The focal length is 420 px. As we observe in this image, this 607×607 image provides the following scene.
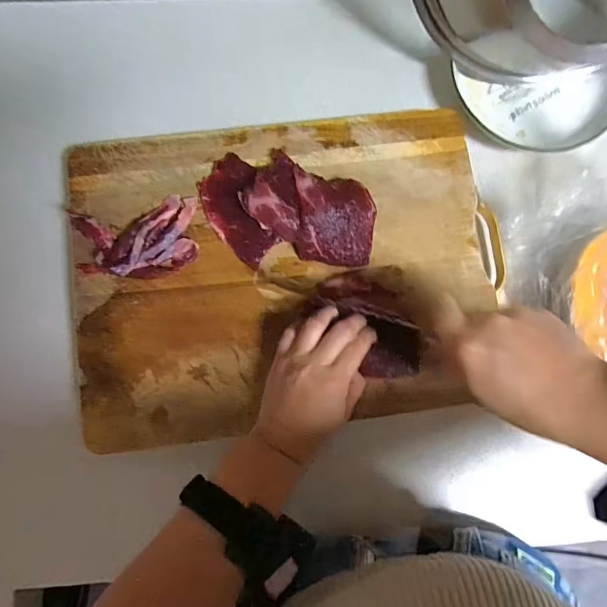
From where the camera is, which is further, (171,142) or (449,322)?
(171,142)

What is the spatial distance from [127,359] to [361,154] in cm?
28.8

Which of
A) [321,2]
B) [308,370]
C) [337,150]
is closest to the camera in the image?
[308,370]

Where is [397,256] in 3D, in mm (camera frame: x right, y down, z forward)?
(87, -44, 396)

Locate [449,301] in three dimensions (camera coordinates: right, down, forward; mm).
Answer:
(99, -2, 289)

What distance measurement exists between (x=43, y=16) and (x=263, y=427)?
54.1cm

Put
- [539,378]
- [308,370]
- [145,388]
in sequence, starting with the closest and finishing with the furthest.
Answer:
[539,378]
[308,370]
[145,388]

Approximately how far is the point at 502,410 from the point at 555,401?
2.9 cm

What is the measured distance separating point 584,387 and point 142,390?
1.068 ft

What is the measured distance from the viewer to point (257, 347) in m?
0.384

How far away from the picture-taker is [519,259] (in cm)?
41.6

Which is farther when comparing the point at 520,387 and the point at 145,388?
the point at 145,388

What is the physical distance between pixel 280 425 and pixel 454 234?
0.236 metres

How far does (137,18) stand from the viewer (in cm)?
49.0

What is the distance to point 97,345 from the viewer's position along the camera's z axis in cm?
37.6

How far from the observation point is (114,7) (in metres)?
0.483

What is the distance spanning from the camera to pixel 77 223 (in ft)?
1.225

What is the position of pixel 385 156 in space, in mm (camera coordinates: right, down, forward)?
(79, -140, 406)

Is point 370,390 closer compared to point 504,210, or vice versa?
point 370,390

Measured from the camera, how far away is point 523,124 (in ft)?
1.447

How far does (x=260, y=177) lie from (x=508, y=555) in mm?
379

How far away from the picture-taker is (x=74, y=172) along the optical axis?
0.392 meters

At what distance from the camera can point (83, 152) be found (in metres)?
0.392
